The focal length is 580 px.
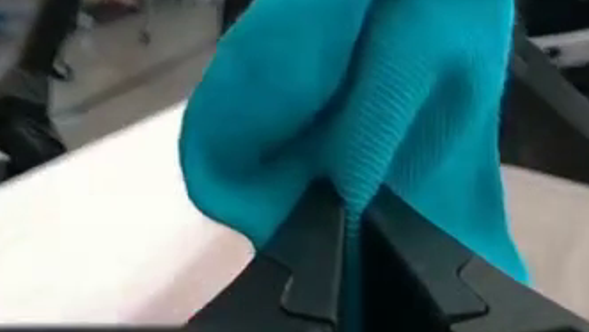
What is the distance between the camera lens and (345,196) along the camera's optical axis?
9.6 centimetres

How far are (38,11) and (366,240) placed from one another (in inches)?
23.67

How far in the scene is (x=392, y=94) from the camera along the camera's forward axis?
3.82 inches

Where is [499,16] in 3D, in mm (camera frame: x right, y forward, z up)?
(37, 102, 27)

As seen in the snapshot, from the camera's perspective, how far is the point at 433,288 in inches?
2.63

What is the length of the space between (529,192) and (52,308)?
0.33 m

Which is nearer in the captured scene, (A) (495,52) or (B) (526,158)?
(A) (495,52)

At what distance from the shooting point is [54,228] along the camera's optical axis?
0.32 meters

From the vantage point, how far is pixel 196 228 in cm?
46.5

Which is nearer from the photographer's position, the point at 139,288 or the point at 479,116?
the point at 479,116

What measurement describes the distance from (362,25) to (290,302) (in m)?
0.05

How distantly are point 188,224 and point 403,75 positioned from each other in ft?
1.23

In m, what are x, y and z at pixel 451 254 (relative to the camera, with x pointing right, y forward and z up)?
(0.020, 0.075, -0.011)

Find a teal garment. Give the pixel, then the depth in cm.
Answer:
[368, 89], 9.8 cm

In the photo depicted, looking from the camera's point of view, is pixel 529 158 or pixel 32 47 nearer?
pixel 529 158

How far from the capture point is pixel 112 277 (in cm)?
37.7

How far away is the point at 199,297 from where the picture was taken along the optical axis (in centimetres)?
49.5

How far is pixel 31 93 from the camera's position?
0.59 m
